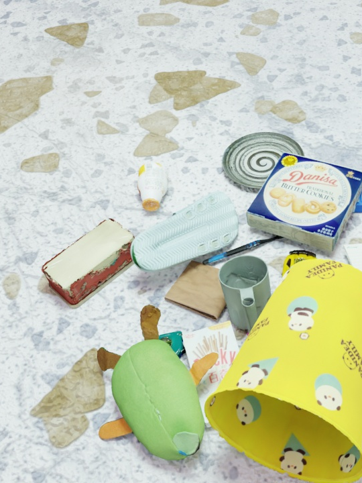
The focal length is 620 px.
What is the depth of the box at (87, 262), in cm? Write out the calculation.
Edges: (53, 290), (130, 232)
Physical size ≈ 17.9 cm
Size in the image = √((130 − 53)² + (290 − 232)²) = 96 px
Distance = focal length × physical size / size in the image = 620 × 17.9 / 96 = 115.6 cm
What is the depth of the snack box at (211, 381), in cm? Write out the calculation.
Edges: (183, 333), (203, 408)
Physical size ≈ 12.5 cm
Size in the image = √((203 − 183)² + (408 − 333)²) = 78 px
Distance = focal length × physical size / size in the image = 620 × 12.5 / 78 = 99.4 cm
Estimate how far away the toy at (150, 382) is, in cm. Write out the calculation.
Edges: (155, 306), (156, 456)
Physical size ≈ 23.3 cm
Size in the image = √((156 − 155)² + (456 − 306)²) = 150 px
Distance = focal length × physical size / size in the image = 620 × 23.3 / 150 = 96.3 cm
